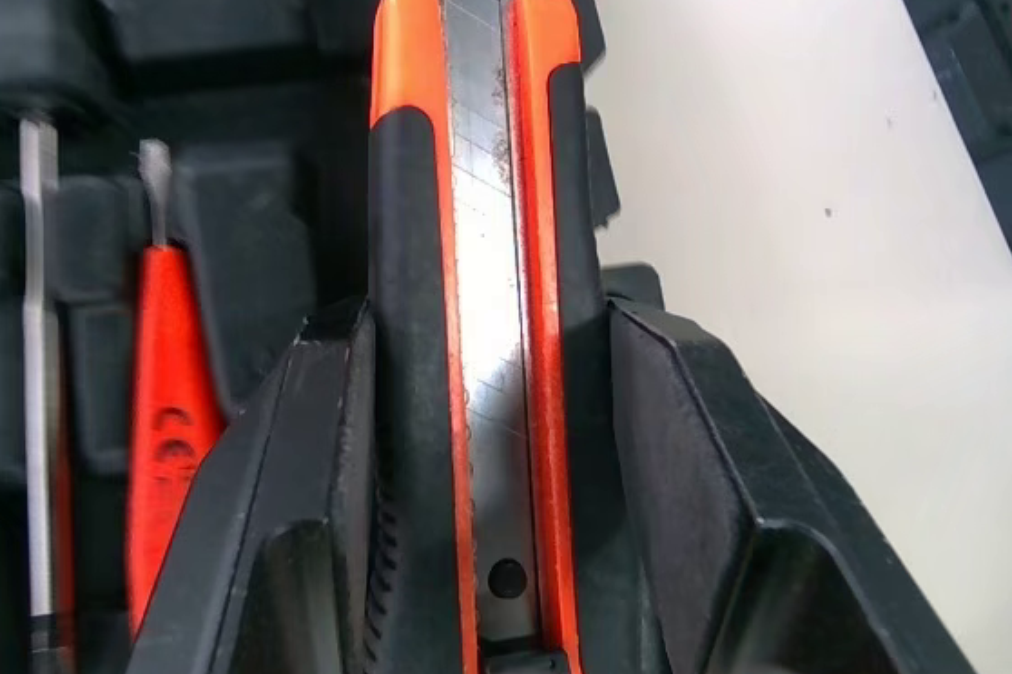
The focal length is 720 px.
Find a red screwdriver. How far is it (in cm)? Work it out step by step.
Location: (176, 424)
Edge pixels: (135, 386), (211, 389)
Size in the image = sqrt((211 - 135)**2 + (389 - 386)**2) = 76 px
Actual size ~ 1.2 cm
Depth = focal length * actual size / size in the image = 720 * 1.2 / 76 = 11.4 cm
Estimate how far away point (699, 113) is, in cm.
15.4
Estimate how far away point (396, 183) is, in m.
0.092
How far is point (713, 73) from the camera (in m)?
0.156
